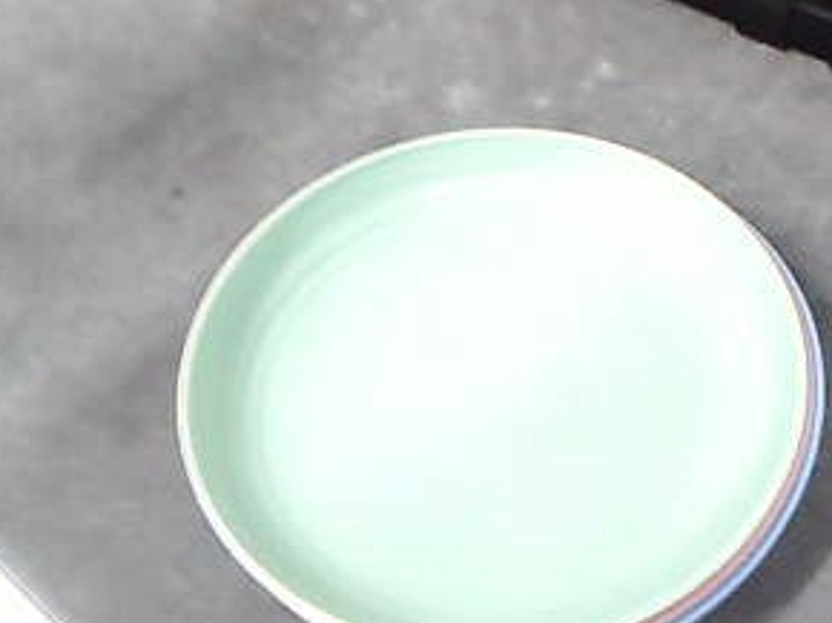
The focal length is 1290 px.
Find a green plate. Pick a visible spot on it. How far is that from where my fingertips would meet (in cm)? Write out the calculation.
Where the fingertips would meet: pixel (452, 600), depth: about 12.3 cm
Green plate: pixel (492, 386), depth: about 44.4 cm
Ahead = object depth - fingertip depth = 44.4 - 12.3 = 32.1 cm
Right of the fingertips: about 1.6 cm
Down from the fingertips: about 0.4 cm
Distance = sqrt(ahead^2 + right^2 + down^2) = sqrt(32.1^2 + 1.6^2 + 0.4^2) = 32.1 cm
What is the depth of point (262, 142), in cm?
55.8
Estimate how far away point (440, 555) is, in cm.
41.0
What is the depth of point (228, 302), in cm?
45.6
